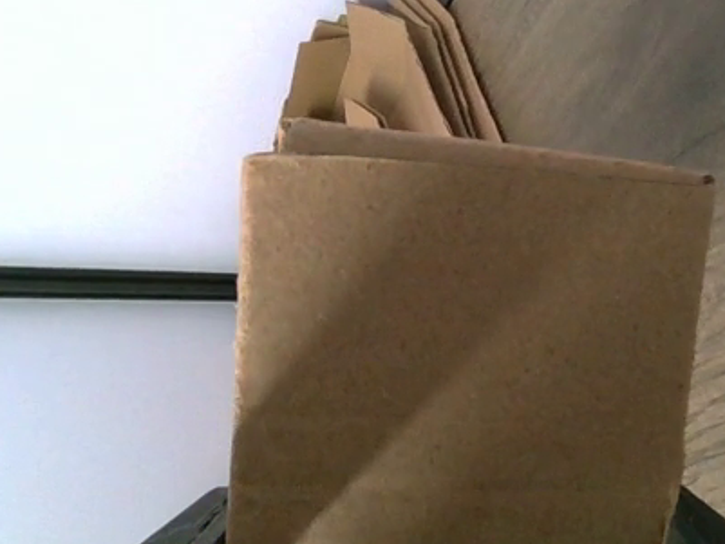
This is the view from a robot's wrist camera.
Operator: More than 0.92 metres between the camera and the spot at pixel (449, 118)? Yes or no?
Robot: no
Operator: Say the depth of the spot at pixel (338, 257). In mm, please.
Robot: approx. 75 millimetres
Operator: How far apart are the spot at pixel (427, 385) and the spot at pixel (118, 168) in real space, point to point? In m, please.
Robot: approx. 0.719 metres
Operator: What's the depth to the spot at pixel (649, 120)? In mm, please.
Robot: approx. 355 millimetres
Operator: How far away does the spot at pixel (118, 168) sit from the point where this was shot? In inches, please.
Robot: approx. 29.1 inches
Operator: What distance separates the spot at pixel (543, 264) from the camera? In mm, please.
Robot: approx. 74 millimetres
